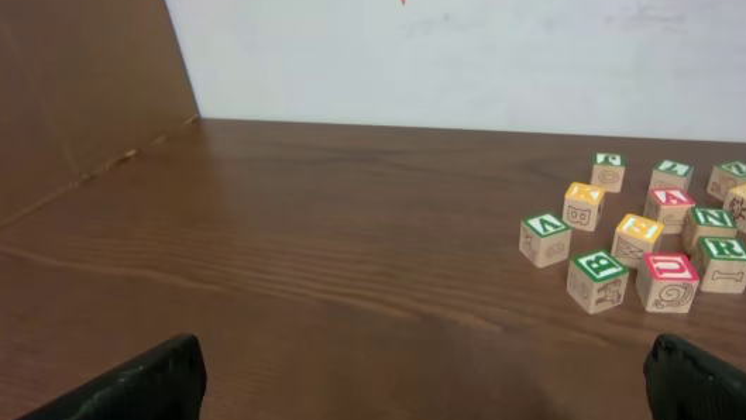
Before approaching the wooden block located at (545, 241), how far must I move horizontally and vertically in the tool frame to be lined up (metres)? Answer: right: 0.098 / down: 0.116
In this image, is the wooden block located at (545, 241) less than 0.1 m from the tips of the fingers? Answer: No
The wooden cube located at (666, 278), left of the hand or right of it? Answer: right
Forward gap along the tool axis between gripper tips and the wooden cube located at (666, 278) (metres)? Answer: 0.185
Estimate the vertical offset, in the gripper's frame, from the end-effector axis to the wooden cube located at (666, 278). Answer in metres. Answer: down: 0.113
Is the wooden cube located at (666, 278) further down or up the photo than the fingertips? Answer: Up
